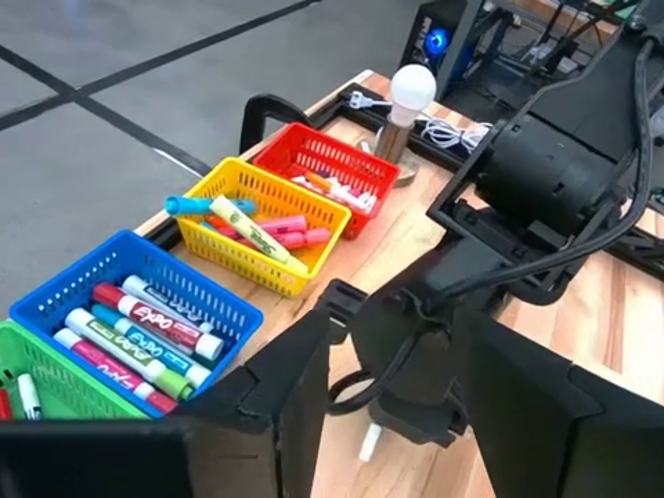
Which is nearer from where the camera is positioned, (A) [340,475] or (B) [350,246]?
(A) [340,475]

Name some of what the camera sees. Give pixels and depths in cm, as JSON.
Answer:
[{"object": "blue bin", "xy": [137, 325], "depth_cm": 38.6}]

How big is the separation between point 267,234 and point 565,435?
1.349ft

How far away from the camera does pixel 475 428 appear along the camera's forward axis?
91 millimetres

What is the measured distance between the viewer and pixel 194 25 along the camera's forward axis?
8.672 feet

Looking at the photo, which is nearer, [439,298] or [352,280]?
[439,298]

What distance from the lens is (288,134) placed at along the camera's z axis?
560mm

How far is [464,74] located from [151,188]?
5.548ft

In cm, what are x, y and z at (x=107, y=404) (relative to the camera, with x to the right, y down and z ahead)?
(-15.5, 10.7, 31.4)

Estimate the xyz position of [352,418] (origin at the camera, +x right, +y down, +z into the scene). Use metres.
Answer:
(0.018, 0.149, 0.391)

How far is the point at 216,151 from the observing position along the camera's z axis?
1939mm

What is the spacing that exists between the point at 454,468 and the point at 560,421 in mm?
367

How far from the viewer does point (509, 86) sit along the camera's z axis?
8.170ft

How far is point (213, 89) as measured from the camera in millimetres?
2249

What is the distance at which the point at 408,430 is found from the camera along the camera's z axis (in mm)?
297

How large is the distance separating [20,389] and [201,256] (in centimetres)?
18.8

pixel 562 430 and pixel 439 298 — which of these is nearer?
pixel 562 430

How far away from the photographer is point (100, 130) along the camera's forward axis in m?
1.86
